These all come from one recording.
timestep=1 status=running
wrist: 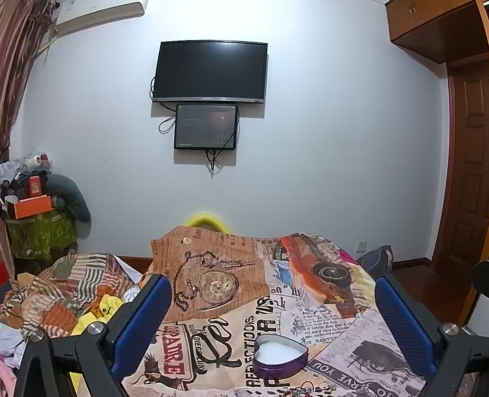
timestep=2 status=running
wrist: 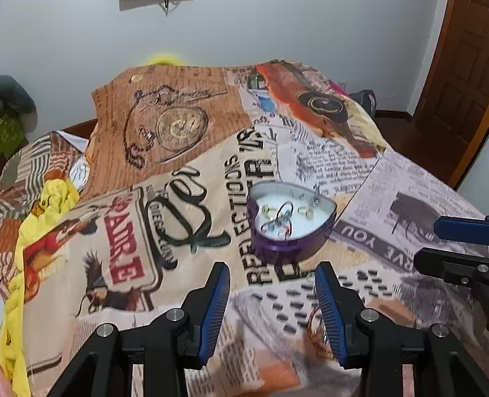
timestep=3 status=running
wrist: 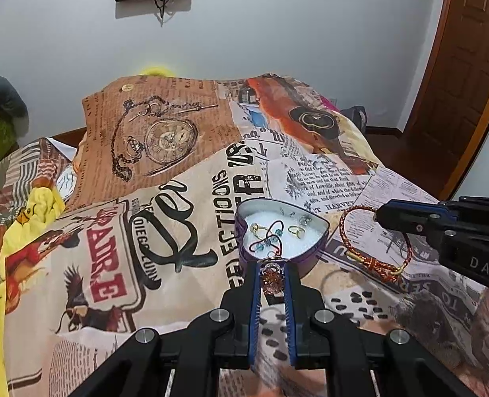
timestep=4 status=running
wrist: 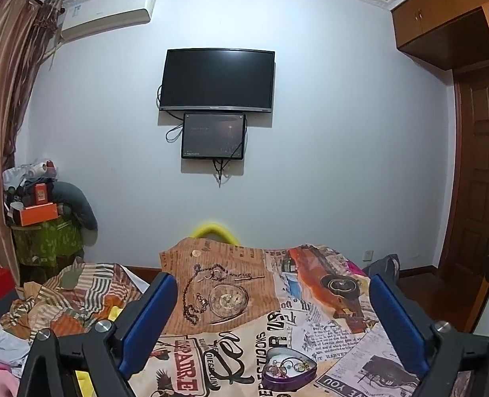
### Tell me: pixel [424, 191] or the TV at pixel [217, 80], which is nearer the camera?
The TV at pixel [217, 80].

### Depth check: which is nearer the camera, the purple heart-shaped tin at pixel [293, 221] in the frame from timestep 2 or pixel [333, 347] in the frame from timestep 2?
Pixel [333, 347] in the frame from timestep 2.

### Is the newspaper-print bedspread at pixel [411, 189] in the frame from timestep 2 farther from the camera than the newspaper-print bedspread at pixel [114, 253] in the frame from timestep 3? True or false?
True.

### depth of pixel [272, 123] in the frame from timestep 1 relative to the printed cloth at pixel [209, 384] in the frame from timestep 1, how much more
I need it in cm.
125.3cm.

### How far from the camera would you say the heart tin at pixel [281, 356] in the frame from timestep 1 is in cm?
36.0cm.

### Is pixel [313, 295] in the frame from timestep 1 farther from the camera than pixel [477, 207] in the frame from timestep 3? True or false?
True.

